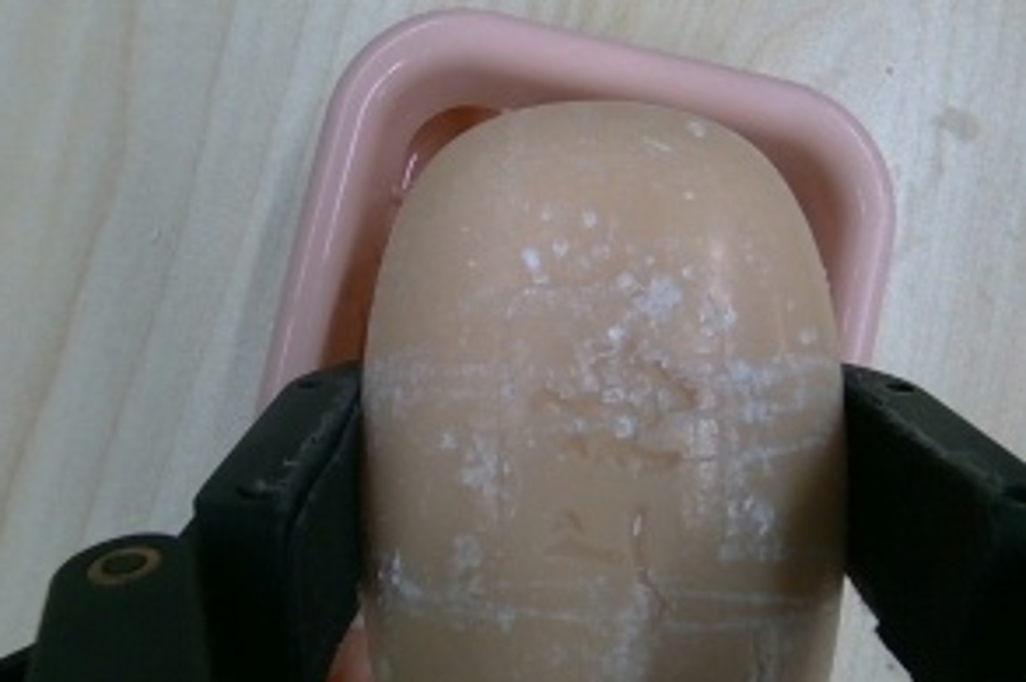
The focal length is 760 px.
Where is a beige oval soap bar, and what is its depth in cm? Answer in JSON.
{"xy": [604, 386], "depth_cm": 7.4}
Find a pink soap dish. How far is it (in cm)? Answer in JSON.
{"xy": [463, 64], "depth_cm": 11.5}
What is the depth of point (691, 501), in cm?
7.3
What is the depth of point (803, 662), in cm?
7.8
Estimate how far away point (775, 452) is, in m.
0.076
